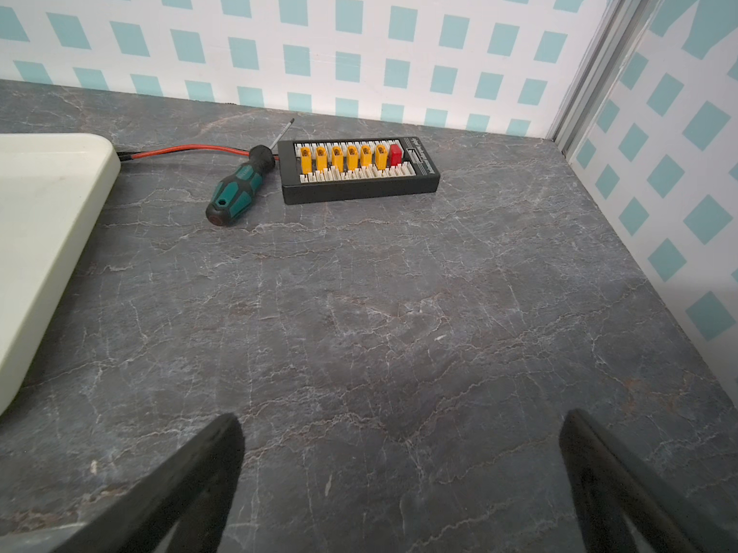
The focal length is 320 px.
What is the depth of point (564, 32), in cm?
39.7
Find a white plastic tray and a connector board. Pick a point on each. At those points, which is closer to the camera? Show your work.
White plastic tray: pixel (24, 186), depth ~ 25.0 cm
Connector board: pixel (377, 166), depth ~ 31.6 cm
Comparison: 25.0 < 31.6
Answer: white plastic tray
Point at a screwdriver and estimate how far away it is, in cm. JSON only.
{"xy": [233, 197], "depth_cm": 24.7}
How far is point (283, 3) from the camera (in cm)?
36.1
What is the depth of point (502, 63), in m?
0.42
